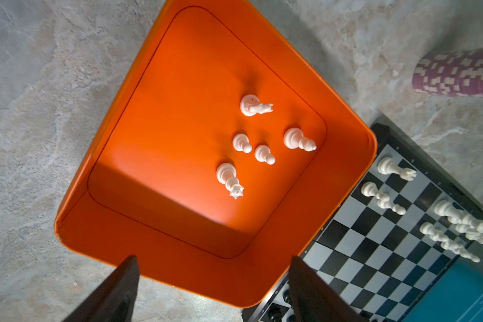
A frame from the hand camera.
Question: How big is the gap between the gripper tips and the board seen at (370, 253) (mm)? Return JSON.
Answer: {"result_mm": 278}

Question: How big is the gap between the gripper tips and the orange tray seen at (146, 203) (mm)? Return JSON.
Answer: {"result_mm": 117}

